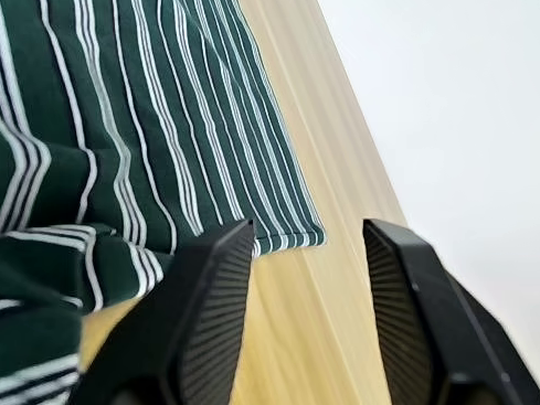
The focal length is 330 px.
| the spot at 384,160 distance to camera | 0.655 metres. |
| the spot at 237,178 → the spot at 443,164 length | 0.496 metres. |
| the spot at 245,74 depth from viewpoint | 0.331 metres. |
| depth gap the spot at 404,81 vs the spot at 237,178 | 0.363 metres. |
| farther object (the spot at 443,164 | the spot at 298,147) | The spot at 443,164. |
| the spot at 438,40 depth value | 0.586 metres. |
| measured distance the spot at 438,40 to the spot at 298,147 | 0.404 metres. |
